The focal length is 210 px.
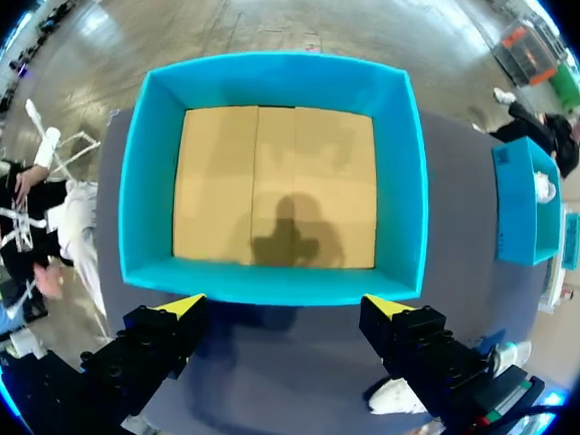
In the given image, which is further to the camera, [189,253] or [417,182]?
[189,253]

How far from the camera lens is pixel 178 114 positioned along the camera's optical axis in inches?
12.31

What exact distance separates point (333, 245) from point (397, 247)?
10.9 centimetres

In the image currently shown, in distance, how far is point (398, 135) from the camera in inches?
10.28

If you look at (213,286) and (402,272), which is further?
(402,272)

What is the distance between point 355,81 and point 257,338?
1.500 feet

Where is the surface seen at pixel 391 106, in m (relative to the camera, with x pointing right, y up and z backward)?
(0.158, 0.171, -0.270)

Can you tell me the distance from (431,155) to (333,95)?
241 mm

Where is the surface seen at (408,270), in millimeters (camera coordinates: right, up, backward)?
(152, -68, -235)

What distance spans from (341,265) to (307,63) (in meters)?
0.315

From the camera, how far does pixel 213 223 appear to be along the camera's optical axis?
1.113 ft

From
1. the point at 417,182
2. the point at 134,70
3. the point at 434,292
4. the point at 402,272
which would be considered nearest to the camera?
the point at 417,182

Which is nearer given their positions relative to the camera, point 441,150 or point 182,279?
point 182,279

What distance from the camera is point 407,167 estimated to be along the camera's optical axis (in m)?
0.246

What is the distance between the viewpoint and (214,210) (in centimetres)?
33.9

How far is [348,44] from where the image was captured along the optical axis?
1121 mm

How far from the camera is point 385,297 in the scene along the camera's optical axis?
0.209 metres

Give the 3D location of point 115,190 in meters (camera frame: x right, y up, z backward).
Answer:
(-0.371, 0.058, -0.336)

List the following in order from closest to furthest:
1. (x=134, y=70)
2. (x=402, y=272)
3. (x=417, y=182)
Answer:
(x=417, y=182) < (x=402, y=272) < (x=134, y=70)

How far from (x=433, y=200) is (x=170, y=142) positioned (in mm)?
503

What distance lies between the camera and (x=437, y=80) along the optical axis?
44.29 inches

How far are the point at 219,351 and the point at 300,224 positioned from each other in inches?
11.61

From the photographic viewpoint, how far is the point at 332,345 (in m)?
0.349
